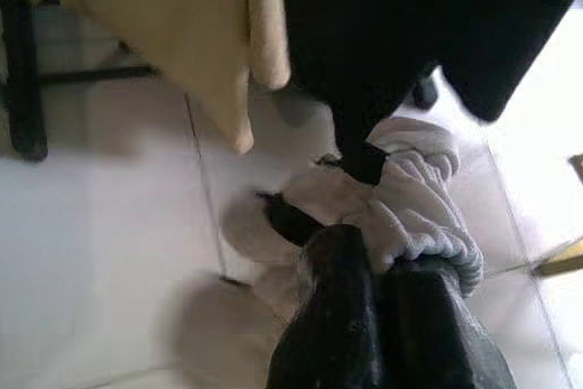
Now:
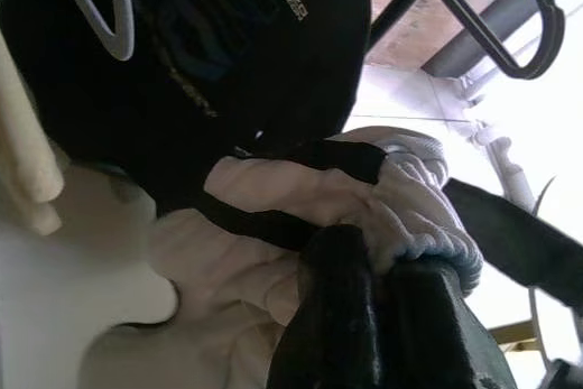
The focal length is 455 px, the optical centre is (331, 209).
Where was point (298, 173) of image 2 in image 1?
moved
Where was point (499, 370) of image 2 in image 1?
on the gripper
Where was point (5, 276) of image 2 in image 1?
[219, 182]
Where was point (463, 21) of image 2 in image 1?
out of view
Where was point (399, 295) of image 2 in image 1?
on the gripper
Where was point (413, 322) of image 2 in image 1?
on the gripper
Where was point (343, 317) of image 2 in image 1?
on the gripper
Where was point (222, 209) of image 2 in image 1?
moved
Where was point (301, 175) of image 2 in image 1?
moved
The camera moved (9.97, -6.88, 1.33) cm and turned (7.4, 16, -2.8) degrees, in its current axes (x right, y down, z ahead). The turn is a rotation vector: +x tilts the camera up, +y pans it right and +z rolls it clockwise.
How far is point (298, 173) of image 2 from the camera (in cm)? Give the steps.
Same point in image 1: it moved, so can't triangulate
Depth ≈ 11.4 cm
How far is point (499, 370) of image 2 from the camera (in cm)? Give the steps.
Same point in image 1: it moves with the camera, so can't triangulate
Depth ≈ 6.5 cm
